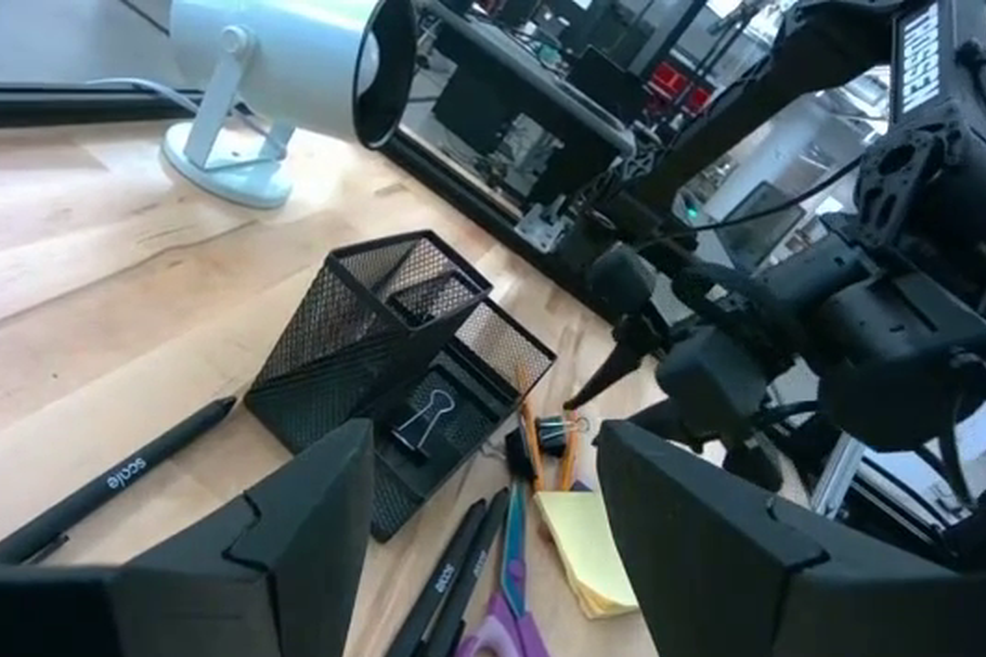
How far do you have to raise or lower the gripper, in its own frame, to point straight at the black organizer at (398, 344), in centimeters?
Move 4.6 centimeters down.
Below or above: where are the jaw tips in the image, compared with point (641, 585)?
In the image, the jaw tips are above point (641, 585).
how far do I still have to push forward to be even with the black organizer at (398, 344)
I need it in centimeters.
17.7 centimeters along the approach axis.
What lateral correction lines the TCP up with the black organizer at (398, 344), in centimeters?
About 2.8 centimeters to the left, I think.
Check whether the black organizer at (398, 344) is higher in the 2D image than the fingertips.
Yes.
